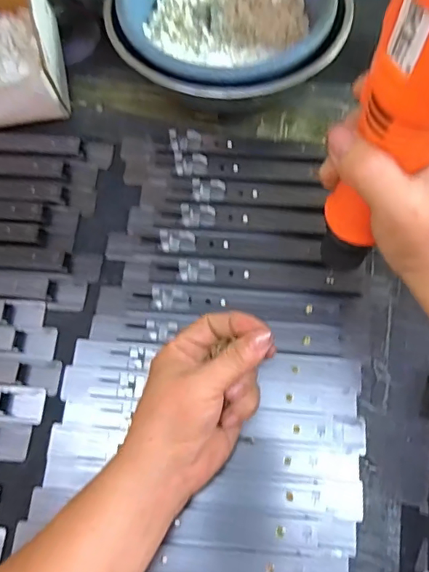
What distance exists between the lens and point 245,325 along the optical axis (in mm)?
311

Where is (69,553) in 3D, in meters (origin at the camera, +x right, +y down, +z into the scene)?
(-0.075, 0.139, 0.260)

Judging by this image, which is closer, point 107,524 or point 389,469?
point 107,524

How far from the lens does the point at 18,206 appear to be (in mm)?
427

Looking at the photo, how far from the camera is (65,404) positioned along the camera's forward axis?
0.370 metres

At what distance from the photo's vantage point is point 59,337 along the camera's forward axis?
0.392 meters

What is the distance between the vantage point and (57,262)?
41.4 centimetres

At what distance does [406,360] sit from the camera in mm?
382

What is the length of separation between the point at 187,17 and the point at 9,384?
389 millimetres

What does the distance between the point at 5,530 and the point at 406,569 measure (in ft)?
0.874

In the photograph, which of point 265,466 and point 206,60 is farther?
point 206,60

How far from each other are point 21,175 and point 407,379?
1.212 feet

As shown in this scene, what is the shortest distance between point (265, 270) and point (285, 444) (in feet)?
0.440

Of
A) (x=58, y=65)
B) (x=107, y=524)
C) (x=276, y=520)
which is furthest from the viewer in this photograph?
(x=58, y=65)

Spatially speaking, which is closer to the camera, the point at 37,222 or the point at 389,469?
the point at 389,469

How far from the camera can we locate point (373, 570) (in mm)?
323

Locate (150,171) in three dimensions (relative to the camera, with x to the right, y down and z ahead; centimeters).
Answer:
(-5.9, -10.4, 45.1)

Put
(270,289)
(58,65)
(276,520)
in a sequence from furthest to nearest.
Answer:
1. (58,65)
2. (270,289)
3. (276,520)

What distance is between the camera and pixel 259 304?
38.4 centimetres

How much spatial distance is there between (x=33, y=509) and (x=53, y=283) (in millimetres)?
168

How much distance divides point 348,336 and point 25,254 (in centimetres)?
26.9

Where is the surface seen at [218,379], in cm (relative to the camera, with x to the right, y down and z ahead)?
(0.2, 5.4, 28.7)

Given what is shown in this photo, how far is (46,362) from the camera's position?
38.4 cm
